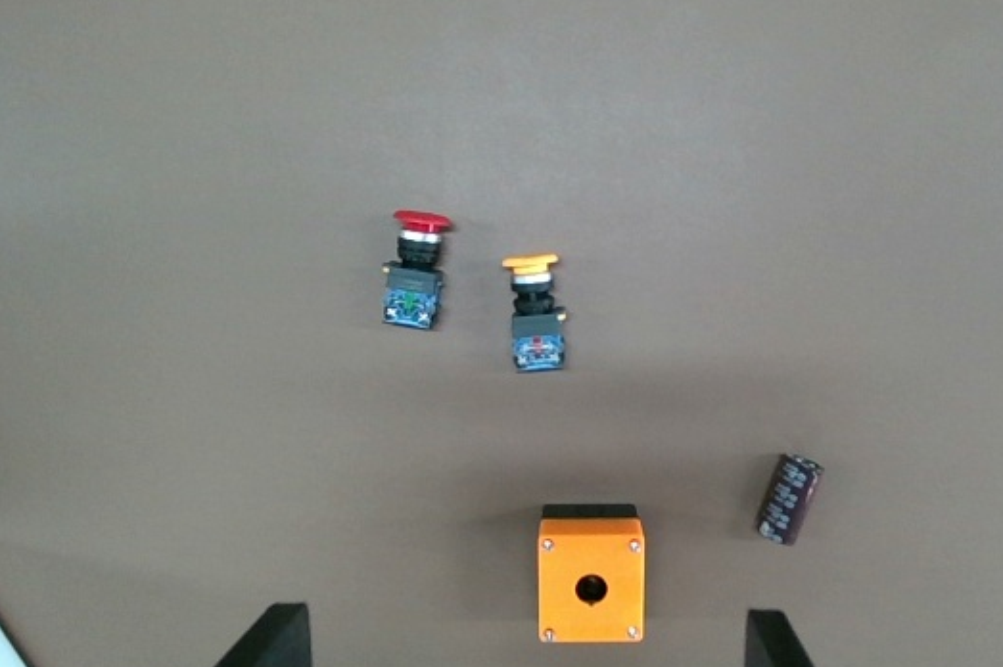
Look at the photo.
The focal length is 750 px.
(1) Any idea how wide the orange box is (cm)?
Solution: roughly 7.0 centimeters
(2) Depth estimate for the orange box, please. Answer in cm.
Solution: roughly 50.0 centimeters
